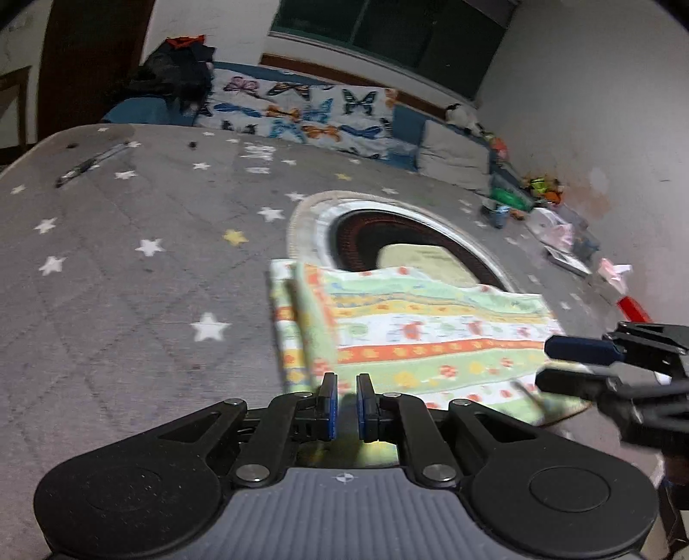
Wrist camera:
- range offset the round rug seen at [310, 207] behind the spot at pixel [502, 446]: 28.5cm
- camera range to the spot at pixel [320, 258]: 28.8cm
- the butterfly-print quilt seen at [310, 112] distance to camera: 161.7cm
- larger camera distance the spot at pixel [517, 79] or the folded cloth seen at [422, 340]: the spot at pixel [517, 79]
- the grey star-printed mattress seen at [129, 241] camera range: 21.8cm
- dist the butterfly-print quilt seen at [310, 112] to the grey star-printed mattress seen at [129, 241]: 174.7cm
